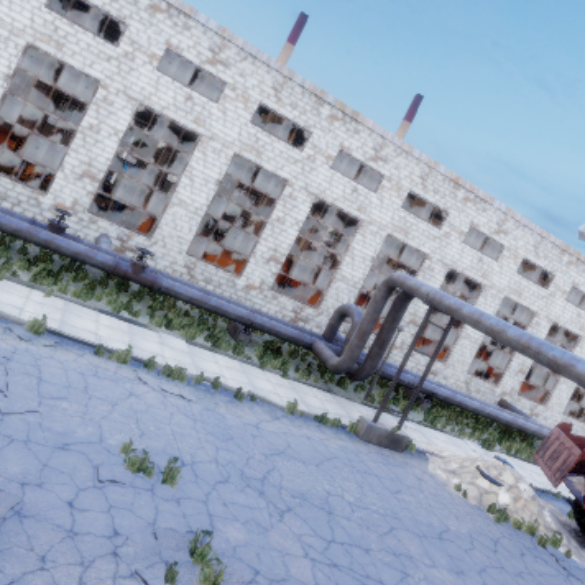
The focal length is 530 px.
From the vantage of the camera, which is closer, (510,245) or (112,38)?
(510,245)

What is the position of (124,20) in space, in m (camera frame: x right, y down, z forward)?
(-6.75, -10.96, 20.37)

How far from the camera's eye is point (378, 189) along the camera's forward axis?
2612 centimetres

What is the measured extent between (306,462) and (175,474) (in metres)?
4.59

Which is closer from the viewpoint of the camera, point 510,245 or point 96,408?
point 96,408

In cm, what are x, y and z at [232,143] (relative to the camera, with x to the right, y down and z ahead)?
(-267, -674, 2315)

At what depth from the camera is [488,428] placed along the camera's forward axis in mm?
27736

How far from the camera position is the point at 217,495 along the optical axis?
34.0 feet

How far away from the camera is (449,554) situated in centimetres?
1260

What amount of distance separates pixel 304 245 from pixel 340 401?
25.8 meters

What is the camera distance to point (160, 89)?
21551 mm

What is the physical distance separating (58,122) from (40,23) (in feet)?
64.4

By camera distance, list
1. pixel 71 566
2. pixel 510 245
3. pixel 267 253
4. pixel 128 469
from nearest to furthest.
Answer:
pixel 71 566, pixel 128 469, pixel 267 253, pixel 510 245

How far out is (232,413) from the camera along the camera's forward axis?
47.1 ft

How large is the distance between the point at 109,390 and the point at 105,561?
17.0 feet

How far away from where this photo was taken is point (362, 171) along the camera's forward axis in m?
40.0

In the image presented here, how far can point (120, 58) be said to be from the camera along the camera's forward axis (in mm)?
20748

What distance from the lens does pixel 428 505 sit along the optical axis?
14.7 metres

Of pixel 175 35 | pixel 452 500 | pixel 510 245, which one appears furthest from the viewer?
pixel 510 245

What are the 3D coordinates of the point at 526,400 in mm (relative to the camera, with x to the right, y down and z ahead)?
(14856, 6659, 33594)

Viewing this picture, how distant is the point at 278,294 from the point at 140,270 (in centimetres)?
845

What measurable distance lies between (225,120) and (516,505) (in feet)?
60.1

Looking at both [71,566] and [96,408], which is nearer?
[71,566]
